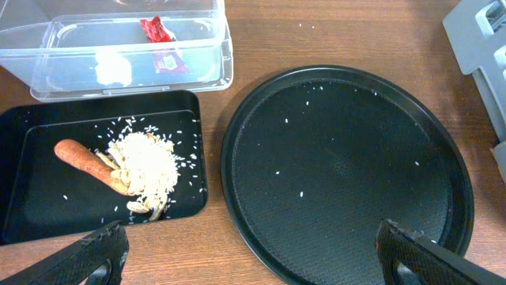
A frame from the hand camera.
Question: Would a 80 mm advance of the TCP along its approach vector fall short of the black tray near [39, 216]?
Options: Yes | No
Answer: Yes

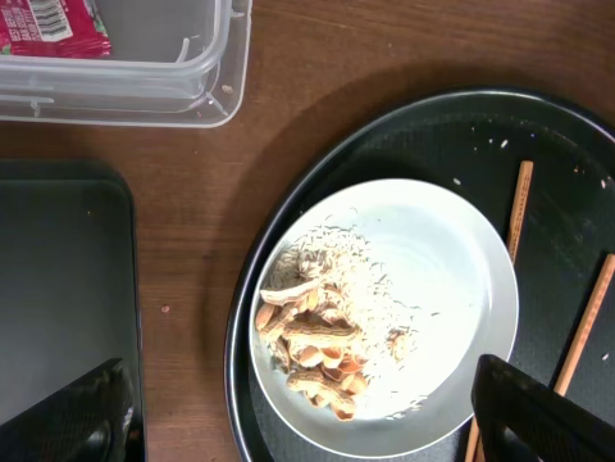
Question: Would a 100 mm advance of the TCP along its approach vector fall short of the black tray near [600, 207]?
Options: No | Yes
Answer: Yes

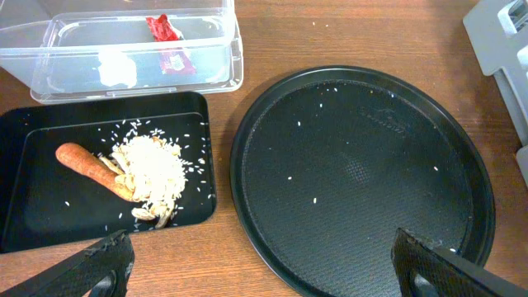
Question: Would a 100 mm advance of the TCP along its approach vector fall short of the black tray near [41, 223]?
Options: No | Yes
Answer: Yes

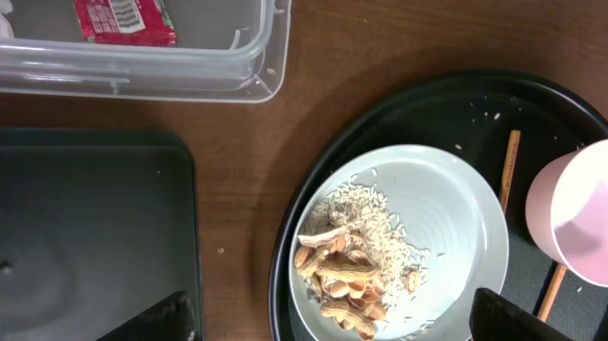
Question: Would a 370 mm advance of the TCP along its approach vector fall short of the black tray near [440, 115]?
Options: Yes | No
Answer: No

